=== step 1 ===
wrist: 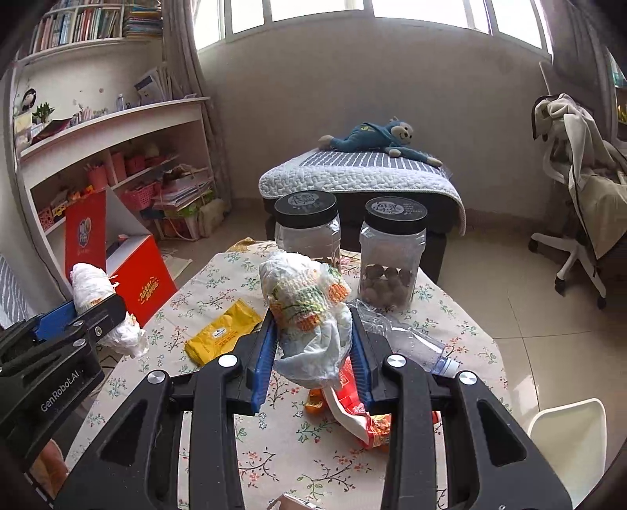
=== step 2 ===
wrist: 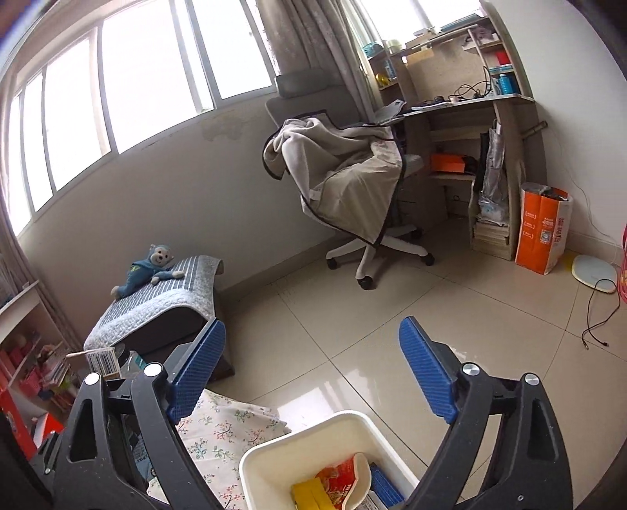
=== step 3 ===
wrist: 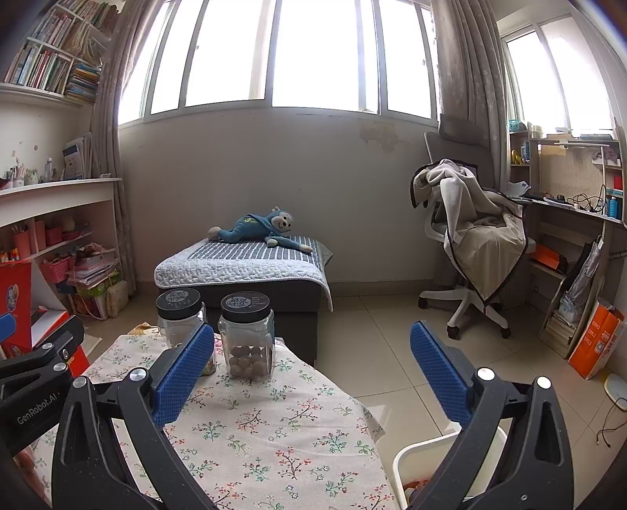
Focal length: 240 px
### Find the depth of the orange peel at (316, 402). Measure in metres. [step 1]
Approx. 0.25m

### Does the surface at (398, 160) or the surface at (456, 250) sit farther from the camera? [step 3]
The surface at (398, 160)

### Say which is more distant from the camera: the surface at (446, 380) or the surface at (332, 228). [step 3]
The surface at (332, 228)

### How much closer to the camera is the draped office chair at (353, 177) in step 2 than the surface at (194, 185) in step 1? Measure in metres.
0.28m

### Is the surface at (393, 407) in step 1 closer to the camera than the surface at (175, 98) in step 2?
Yes

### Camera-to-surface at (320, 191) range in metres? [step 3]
Approx. 1.23m

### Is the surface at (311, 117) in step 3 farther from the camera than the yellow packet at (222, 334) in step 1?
Yes

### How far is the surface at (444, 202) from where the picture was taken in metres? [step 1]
Approx. 0.52m

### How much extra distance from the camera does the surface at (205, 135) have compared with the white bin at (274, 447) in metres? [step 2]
Approx. 0.79m

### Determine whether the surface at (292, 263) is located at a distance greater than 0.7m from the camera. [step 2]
Yes

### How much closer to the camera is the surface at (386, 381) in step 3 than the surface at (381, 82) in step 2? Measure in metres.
0.56m

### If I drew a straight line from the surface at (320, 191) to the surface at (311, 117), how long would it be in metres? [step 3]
Approx. 0.41m

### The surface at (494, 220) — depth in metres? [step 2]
Approx. 0.85m

